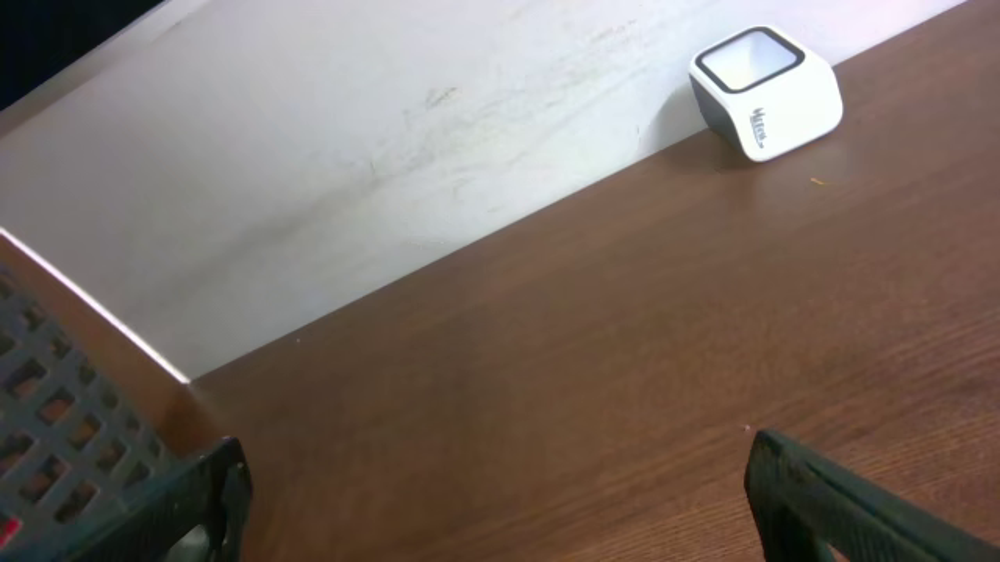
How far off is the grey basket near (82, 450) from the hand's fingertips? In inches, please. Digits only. 15.0
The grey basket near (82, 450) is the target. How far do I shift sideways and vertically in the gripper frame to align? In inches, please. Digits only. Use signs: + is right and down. -11.1, 7.0
